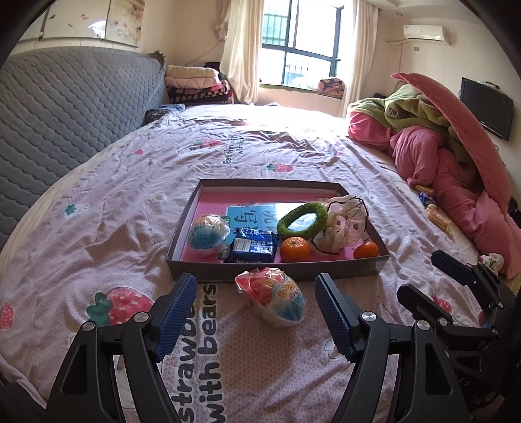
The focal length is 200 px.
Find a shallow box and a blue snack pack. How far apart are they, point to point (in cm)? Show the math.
Shallow box: at (212, 196), depth: about 40.1 cm
Blue snack pack: at (252, 246), depth: about 25.8 cm
Offset in the image plane: about 12.0 cm
Depth offset = 40.1 - 25.8 = 14.3 cm
Straight-line distance = sqrt(offset in the image plane^2 + depth offset^2) = sqrt(12.0^2 + 14.3^2) = 18.7 cm
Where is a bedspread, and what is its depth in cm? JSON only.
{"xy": [94, 256], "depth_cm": 24.2}
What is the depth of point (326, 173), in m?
0.526
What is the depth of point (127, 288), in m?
0.206
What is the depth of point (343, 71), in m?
2.371
